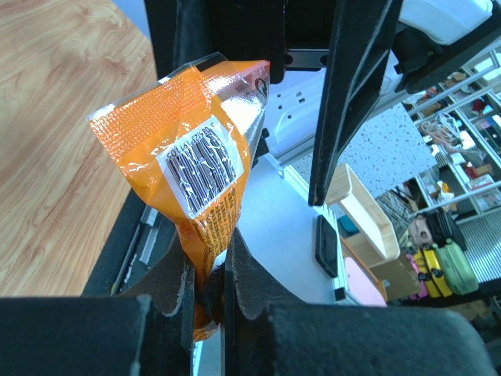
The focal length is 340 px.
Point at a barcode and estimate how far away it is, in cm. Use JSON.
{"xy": [202, 169], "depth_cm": 9.3}
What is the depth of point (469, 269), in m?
3.228
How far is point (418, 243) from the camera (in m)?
3.627
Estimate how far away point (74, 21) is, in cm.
52.3
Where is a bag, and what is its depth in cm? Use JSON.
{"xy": [460, 274], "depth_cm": 321.8}
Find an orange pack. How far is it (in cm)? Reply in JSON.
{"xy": [169, 134], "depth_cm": 8.9}
